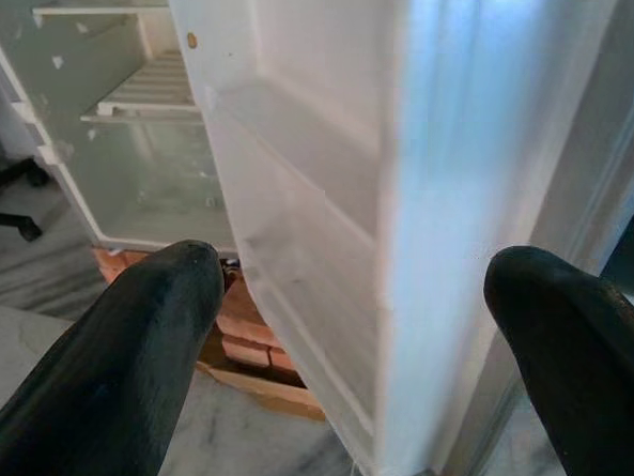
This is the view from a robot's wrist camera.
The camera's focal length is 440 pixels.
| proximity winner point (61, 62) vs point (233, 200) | Point (233, 200). |
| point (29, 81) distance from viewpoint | 67.8 centimetres. |
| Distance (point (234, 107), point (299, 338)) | 30.9 centimetres. |
